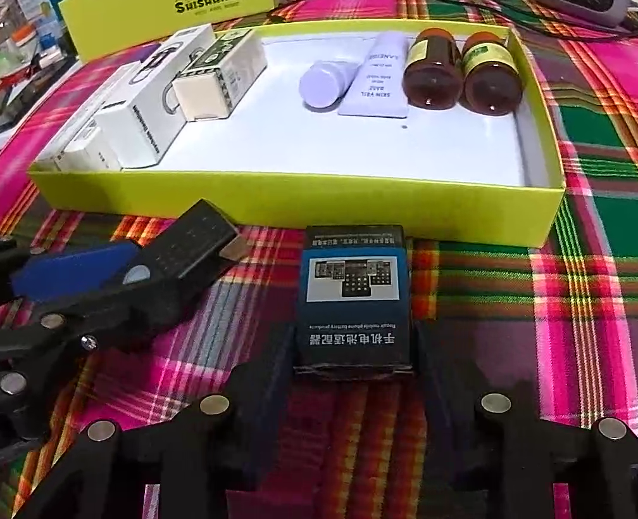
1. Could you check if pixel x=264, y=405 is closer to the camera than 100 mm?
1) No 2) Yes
2
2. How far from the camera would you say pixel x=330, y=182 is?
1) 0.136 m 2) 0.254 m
1
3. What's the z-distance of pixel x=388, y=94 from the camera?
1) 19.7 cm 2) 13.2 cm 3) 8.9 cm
1
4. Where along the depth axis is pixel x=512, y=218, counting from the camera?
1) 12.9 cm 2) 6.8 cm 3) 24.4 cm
1
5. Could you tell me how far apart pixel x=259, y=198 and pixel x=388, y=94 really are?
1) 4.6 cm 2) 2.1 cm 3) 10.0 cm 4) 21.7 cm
3
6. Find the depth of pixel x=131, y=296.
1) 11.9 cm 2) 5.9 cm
1
